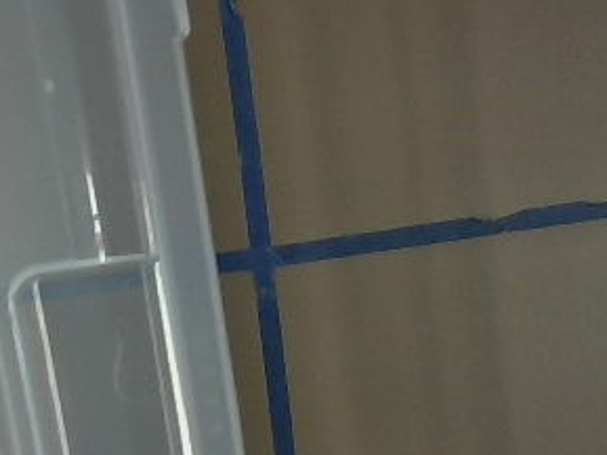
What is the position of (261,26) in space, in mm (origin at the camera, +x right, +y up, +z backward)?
(-19, 89, -436)

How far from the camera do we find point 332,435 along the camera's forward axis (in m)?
0.470

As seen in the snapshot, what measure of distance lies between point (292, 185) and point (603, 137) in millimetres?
150

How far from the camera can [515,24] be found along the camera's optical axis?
457 mm

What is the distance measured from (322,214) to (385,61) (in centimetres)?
7.5

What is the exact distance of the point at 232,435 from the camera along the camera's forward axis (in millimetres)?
269

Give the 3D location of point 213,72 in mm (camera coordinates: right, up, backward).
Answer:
(-40, 69, -435)

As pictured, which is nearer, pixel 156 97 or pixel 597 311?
pixel 156 97

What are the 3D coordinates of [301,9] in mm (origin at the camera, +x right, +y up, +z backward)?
(-1, 96, -438)

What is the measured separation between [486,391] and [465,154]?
0.117 meters

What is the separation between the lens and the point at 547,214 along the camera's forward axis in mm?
474

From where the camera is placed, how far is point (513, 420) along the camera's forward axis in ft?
1.596

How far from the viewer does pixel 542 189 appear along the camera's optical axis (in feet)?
1.547

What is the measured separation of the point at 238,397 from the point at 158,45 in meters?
0.241

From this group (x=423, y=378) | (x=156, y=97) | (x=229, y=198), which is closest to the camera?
(x=156, y=97)

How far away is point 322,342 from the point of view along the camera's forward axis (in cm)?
46.3

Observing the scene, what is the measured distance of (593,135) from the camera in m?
0.472

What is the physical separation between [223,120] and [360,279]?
0.323ft

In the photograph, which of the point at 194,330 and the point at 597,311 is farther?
the point at 597,311

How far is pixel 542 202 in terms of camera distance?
1.550 feet

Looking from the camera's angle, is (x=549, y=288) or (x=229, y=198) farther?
(x=549, y=288)

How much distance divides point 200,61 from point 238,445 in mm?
217

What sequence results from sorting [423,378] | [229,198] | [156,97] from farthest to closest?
1. [423,378]
2. [229,198]
3. [156,97]
